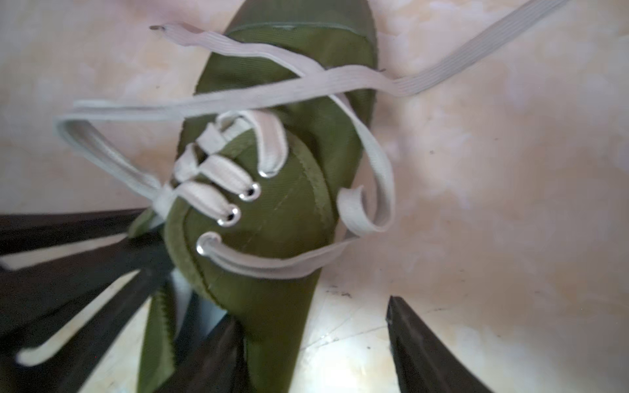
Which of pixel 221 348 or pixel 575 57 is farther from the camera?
pixel 575 57

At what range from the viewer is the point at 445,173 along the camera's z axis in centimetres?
13.7

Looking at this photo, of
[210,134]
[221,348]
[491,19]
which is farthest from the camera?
[491,19]

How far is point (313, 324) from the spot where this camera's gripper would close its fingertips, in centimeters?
5.1

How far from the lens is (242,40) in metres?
0.12

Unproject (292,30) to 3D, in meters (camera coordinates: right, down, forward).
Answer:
(-0.012, -0.079, 0.115)

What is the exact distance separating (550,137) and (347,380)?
0.598 ft

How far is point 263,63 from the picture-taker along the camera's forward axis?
10.9 cm

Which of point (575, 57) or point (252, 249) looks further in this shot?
point (575, 57)

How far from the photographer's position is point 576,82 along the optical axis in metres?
0.13

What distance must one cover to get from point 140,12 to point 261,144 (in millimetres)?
193

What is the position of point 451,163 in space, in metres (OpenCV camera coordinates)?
(0.084, -0.018, 0.137)

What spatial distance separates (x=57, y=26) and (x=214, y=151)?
9.27 inches

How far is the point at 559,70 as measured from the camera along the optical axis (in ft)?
0.44

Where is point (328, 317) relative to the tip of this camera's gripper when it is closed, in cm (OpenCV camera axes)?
(0.7, 2.2, 4.3)

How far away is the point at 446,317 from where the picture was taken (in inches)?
5.10

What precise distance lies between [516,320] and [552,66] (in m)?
0.14

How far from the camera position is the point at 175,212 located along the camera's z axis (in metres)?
0.09

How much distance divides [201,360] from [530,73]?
21.3 cm

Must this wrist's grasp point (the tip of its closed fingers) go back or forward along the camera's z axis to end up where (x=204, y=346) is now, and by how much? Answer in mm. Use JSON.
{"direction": "back", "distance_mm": 27}

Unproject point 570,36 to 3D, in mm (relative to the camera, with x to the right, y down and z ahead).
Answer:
(156, -90, 135)

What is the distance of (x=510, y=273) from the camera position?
127mm

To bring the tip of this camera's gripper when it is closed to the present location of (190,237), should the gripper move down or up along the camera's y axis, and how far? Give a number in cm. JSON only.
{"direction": "up", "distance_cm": 3.5}

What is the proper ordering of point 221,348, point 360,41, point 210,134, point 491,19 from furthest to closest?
point 491,19, point 360,41, point 210,134, point 221,348

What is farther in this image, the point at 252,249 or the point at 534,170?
the point at 534,170

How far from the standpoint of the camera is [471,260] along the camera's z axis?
5.14 inches

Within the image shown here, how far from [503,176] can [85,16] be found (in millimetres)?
339
